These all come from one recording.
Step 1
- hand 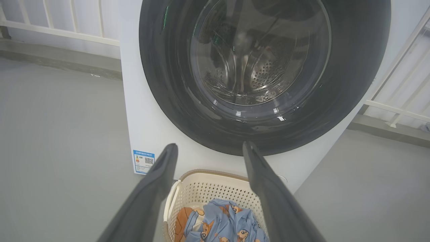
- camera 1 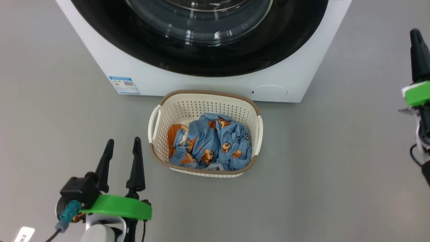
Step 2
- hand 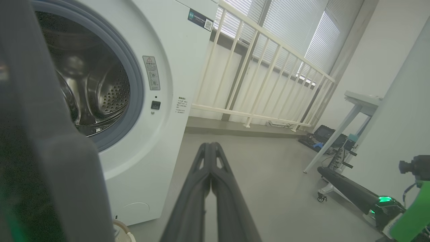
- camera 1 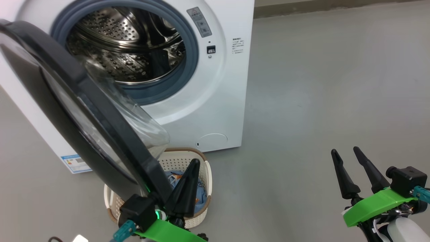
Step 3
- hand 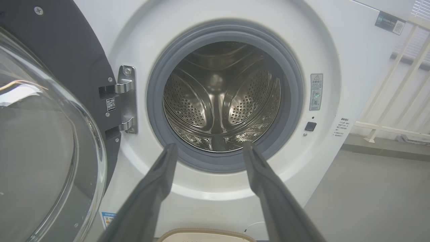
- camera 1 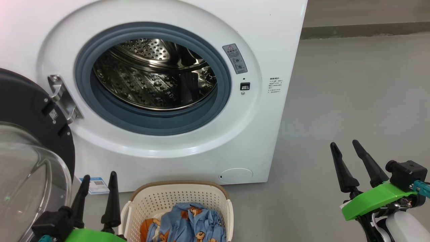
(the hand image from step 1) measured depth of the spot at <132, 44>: 33.2 centimetres.
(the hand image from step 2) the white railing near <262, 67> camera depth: 147.7 centimetres.
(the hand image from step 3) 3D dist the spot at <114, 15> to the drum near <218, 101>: 43.3 centimetres.
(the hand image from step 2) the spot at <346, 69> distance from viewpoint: 215.0 centimetres.
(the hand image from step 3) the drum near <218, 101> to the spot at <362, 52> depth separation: 33.6 centimetres.
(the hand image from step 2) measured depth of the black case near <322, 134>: 211.8 centimetres.
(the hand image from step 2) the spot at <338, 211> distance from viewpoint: 101.2 centimetres.
